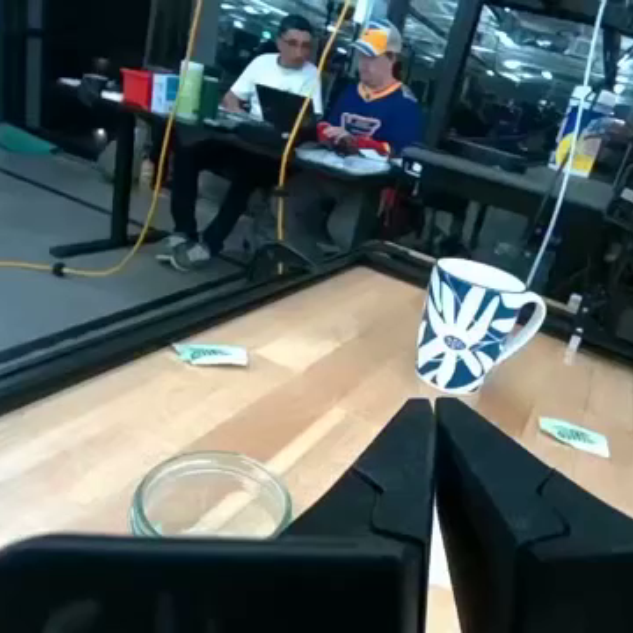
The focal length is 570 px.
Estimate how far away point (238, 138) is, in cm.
228.0
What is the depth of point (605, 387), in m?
0.624
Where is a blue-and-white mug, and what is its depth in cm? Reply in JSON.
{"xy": [477, 298], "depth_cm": 46.5}
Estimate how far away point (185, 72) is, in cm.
245.7
